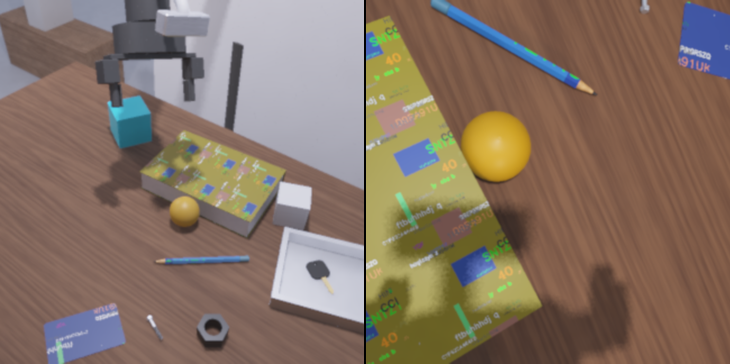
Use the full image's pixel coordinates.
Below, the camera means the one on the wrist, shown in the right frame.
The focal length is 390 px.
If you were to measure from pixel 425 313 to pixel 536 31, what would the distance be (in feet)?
0.651

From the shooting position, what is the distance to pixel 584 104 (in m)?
0.277

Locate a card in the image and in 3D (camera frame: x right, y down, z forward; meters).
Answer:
(727, 46), at (0.143, -0.108, 0.309)

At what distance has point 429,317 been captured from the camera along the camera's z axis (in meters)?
0.205

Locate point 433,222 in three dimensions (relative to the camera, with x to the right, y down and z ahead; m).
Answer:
(-0.062, 0.022, 0.211)

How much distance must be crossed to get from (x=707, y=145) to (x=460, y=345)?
22.2 centimetres

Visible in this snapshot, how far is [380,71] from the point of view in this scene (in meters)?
0.215

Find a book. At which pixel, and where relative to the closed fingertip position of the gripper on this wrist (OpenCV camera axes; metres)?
(397, 211), offset (-0.081, -0.023, 0.111)

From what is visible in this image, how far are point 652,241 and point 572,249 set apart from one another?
60 millimetres

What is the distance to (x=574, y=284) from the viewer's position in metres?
0.259

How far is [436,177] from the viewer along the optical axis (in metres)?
0.214

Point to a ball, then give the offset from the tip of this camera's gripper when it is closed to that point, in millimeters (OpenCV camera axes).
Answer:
(496, 146), offset (-29, -59, 119)

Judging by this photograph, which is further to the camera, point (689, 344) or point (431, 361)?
point (689, 344)

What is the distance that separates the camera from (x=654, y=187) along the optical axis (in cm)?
28.1

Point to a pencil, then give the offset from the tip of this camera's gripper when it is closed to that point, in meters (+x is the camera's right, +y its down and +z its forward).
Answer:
(510, 44), offset (-0.026, -0.132, 0.166)

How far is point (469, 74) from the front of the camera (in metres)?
0.261

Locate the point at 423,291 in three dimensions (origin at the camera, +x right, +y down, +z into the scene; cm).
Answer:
(-6.6, 5.8, 20.5)

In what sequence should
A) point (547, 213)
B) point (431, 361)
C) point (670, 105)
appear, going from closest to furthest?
point (431, 361), point (547, 213), point (670, 105)

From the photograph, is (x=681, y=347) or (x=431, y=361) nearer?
(x=431, y=361)

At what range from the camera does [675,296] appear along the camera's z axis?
0.274 meters

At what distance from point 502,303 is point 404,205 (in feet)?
0.248
